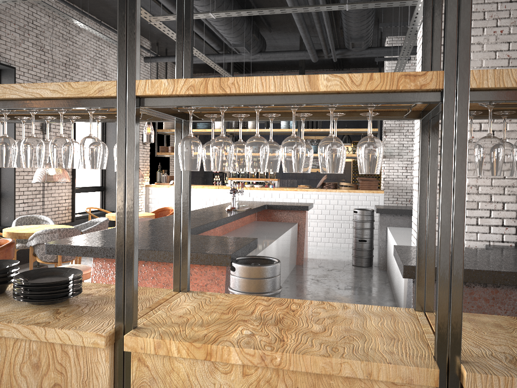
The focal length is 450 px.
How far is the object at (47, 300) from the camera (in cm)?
217.8
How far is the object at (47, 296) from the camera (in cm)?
217.7
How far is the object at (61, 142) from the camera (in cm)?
200.4
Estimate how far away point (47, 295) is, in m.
2.155
